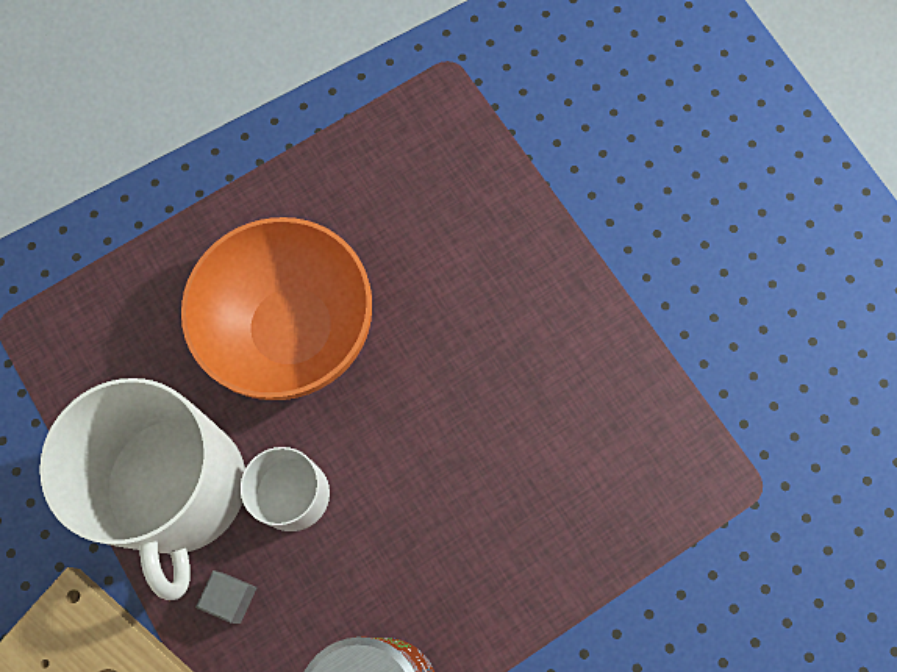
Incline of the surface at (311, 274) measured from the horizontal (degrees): 35
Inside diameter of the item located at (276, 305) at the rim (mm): 119
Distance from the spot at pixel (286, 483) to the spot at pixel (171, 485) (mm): 77
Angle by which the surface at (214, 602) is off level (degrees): 1
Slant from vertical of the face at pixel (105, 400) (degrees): 1
